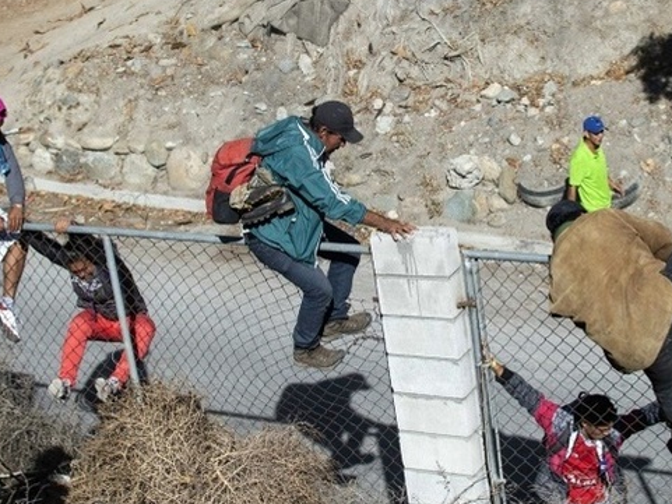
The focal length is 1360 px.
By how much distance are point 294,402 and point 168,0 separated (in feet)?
30.1

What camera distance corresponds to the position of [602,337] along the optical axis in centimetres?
628

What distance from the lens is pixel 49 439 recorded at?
8.22 metres

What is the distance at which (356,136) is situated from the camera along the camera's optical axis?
781cm

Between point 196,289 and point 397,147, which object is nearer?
point 196,289

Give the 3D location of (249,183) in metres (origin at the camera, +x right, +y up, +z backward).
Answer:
(-0.49, 0.38, -7.60)

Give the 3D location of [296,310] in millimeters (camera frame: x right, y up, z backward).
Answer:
(-292, -438, -10133)

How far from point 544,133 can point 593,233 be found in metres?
7.70

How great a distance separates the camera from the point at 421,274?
6545 mm

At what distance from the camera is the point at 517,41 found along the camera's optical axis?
569 inches

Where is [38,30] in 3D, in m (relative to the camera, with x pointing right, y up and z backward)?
(-4.09, 3.06, -18.51)

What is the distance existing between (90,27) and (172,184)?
144 inches

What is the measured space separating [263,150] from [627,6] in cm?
793

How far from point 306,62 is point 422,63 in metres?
1.40

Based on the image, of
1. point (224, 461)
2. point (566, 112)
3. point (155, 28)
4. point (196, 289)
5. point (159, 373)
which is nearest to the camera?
point (224, 461)

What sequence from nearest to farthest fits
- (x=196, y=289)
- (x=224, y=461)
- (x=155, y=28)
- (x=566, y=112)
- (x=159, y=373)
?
(x=224, y=461), (x=159, y=373), (x=196, y=289), (x=566, y=112), (x=155, y=28)

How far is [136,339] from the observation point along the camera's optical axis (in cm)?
819

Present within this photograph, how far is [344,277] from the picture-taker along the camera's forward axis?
26.7ft

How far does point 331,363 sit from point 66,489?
1.71m

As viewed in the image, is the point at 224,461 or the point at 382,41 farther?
the point at 382,41

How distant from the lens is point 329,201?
292 inches

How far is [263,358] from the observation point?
965 centimetres

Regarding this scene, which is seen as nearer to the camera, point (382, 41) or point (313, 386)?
point (313, 386)
